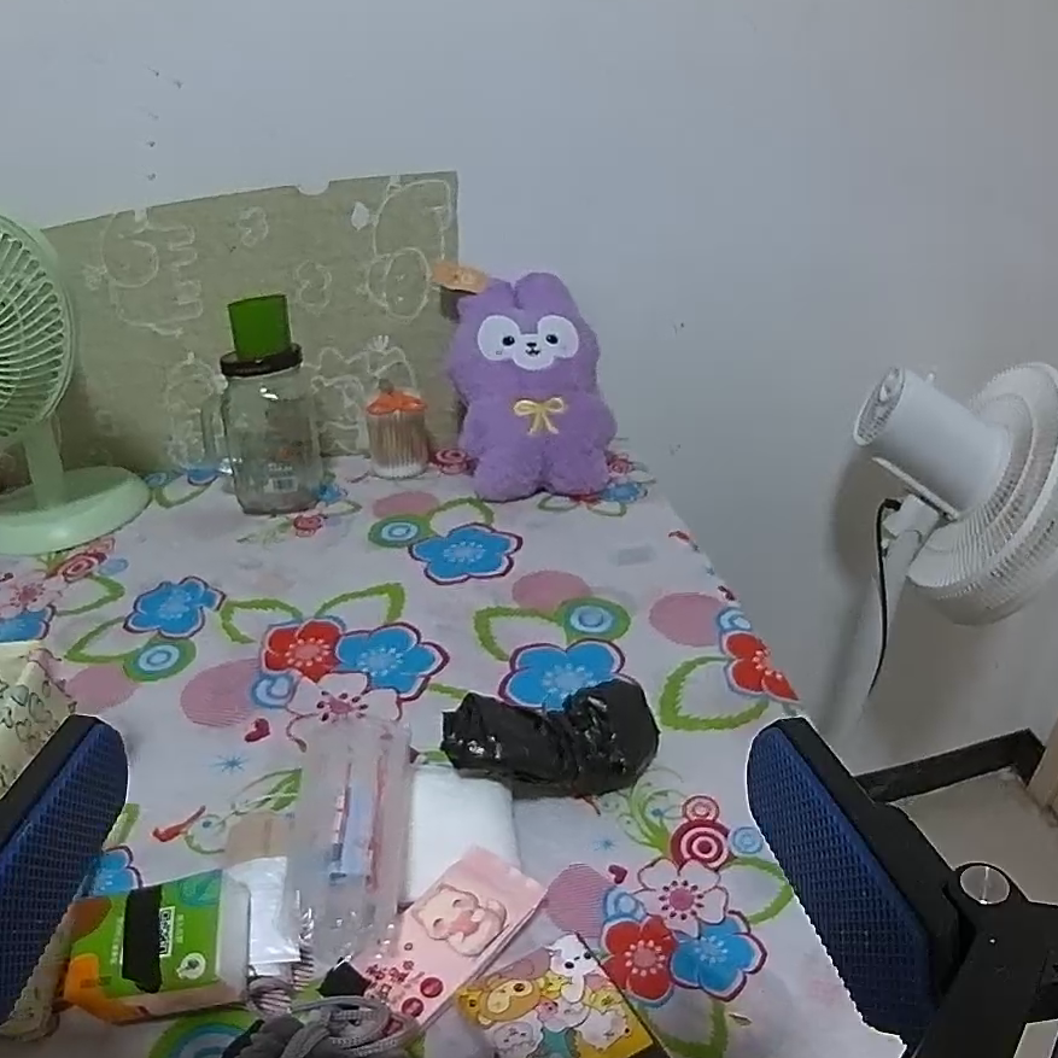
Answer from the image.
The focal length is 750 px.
Give me the depth of the purple plush at (x=541, y=427). Measure in centimeters. -> 62.3 centimetres
Give me the depth of the white floor fan at (x=1003, y=475). Measure in centimeters. -> 57.7 centimetres
Give me the depth of the pink packet at (x=480, y=900). Measure in centimeters. -> 26.0 centimetres
The purple plush at (x=541, y=427): how wide in centimeters? -> 11.9 centimetres
Distance of the white floor fan at (x=1003, y=475) relative to the pink packet at (x=480, y=900) in centimeters? -> 65.2 centimetres
